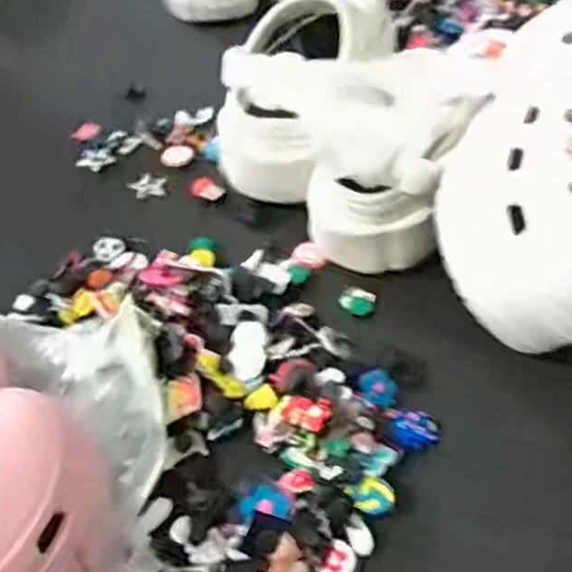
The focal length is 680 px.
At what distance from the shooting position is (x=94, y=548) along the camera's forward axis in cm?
34.3

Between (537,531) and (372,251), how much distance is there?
214mm

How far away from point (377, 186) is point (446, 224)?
0.192ft

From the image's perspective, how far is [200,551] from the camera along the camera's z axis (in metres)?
0.35

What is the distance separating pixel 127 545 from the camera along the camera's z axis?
1.169 ft

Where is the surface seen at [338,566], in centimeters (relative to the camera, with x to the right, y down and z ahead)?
(2.8, 14.6, 35.1)

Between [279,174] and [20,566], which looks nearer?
[20,566]

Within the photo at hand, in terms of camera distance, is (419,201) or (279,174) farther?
(279,174)

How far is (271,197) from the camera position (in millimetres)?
531

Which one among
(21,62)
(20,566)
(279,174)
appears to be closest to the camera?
(20,566)

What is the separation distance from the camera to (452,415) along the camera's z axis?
42.1 cm

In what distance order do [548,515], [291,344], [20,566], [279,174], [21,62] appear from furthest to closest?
1. [21,62]
2. [279,174]
3. [291,344]
4. [548,515]
5. [20,566]

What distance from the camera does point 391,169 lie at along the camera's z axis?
17.49 inches

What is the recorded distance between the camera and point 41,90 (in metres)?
0.87

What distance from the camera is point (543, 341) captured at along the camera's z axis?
0.39 metres

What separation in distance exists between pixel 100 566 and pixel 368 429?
153 mm

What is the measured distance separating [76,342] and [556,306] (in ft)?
0.93

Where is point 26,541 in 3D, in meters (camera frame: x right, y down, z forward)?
(-0.108, 0.108, 0.299)

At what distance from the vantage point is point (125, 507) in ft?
1.18

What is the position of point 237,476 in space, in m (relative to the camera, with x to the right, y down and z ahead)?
(-0.027, 0.111, 0.401)

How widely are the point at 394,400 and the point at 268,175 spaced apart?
20.2 cm

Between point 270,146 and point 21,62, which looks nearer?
point 270,146

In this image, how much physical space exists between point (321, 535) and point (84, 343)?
0.18 meters
